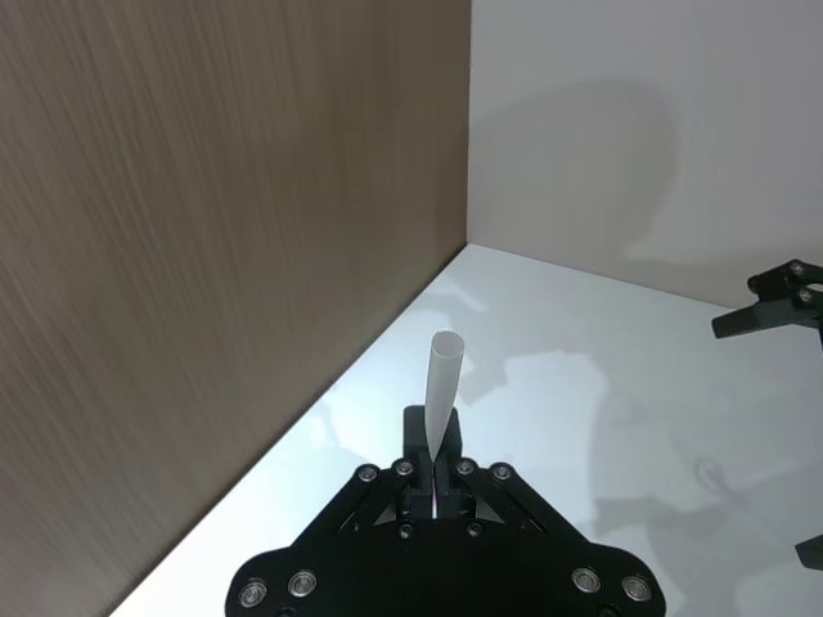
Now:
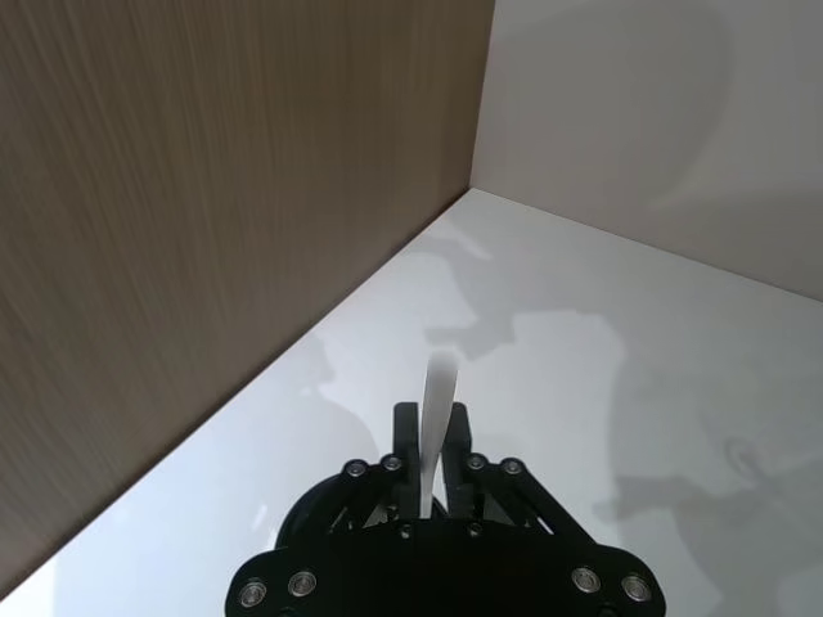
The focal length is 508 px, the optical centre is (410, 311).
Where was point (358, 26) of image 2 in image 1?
[346, 143]
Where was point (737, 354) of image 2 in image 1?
[710, 379]
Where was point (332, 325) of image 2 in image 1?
[347, 382]
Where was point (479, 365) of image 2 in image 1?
[477, 407]
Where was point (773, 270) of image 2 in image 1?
[745, 298]
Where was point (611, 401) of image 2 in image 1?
[592, 432]
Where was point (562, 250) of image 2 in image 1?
[550, 294]
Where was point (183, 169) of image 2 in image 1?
[216, 280]
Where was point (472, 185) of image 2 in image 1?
[469, 241]
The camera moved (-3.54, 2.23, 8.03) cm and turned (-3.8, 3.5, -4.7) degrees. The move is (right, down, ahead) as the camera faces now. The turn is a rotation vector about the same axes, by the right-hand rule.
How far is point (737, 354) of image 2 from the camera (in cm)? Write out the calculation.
Same point in image 1: (710, 379)
Lens distortion: small
With the camera's turn undone = (710, 379) rotated by (3.8, -3.5, 4.7) degrees = (663, 365)
Shift in x = 663 - 737 = -74 px
Pixels from centre = 663 - 410 = 253 px
Depth = (focal length * move right - pixels from centre * move ahead) / shift = (508 * (-3.54) - 253 * 8.03) / (-74) = (-1798.32 - 2031.59) / (-74) = -3829.91 / (-74) = 51.8 cm
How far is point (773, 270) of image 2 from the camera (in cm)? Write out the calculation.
Same point in image 1: (745, 298)
Lens distortion: small
With the camera's turn undone = (745, 298) rotated by (3.8, -3.5, 4.7) degrees = (704, 291)
Shift in x = 704 - 773 = -69 px
Pixels from centre = 704 - 410 = 294 px
Depth = (focal length * move right - pixels from centre * move ahead) / shift = (508 * (-3.54) - 294 * 8.03) / (-69) = (-1798.32 - 2360.82) / (-69) = -4159.14 / (-69) = 60.3 cm
